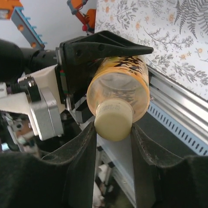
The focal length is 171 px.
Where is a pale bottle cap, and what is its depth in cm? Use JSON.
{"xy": [113, 119], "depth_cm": 13.7}
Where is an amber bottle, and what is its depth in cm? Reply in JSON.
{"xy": [118, 80], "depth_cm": 17.1}
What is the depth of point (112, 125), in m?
0.138
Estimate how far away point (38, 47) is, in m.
0.667
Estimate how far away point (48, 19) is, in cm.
63.4
